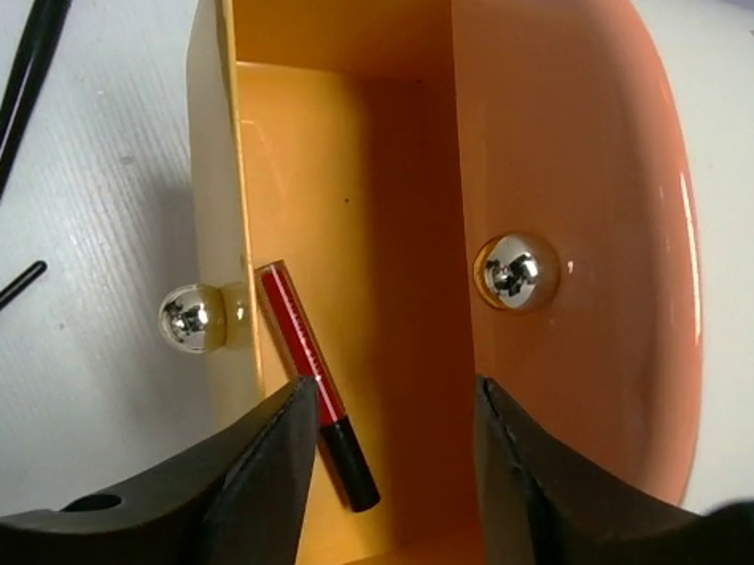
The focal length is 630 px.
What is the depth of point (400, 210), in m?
0.273
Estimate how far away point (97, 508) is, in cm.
7.2
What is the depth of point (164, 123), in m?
0.327
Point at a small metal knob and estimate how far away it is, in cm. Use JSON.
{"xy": [517, 264], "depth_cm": 16.2}
